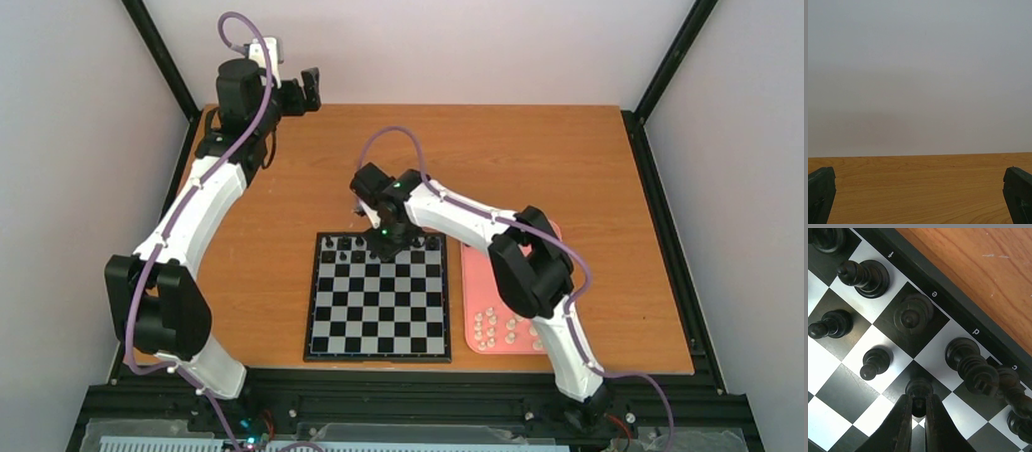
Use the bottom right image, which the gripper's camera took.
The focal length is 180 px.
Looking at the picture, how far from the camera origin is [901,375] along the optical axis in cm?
11.1

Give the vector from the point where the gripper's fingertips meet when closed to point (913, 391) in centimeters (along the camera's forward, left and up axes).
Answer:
(0.2, 0.4, 0.7)

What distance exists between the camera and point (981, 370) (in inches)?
2.64

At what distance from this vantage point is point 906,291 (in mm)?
100

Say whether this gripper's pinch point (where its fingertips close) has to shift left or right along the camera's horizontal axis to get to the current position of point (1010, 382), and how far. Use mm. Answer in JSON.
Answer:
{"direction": "right", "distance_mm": 46}

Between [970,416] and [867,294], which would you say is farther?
[970,416]

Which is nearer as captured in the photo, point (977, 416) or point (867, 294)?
point (867, 294)

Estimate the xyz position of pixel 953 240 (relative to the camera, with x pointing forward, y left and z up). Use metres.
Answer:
(0.108, -0.020, 0.059)

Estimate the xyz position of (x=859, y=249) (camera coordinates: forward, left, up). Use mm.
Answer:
(96, 32, 48)

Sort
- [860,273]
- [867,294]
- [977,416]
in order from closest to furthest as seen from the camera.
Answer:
[860,273] < [867,294] < [977,416]

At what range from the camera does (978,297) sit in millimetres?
114

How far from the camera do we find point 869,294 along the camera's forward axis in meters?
0.093

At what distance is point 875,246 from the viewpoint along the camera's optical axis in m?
0.095

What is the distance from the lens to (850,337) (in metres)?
0.107

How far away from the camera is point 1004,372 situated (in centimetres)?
9.9

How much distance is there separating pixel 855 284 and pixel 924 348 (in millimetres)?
52

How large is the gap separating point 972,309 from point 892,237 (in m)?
0.056

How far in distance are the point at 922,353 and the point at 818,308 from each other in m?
0.065

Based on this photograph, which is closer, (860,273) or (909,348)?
(860,273)

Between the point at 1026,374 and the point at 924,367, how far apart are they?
6.0cm

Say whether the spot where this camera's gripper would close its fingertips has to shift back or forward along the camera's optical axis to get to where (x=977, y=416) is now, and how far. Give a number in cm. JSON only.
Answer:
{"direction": "forward", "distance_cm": 2.0}

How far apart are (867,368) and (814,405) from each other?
0.062 meters

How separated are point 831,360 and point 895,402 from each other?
0.156 feet

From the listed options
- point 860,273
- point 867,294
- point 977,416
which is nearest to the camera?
point 860,273

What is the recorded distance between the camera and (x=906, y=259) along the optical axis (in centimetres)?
9.6

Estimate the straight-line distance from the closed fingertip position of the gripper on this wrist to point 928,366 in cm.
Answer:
2.3

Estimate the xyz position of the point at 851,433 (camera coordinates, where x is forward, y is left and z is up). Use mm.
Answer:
(123, 47, -63)
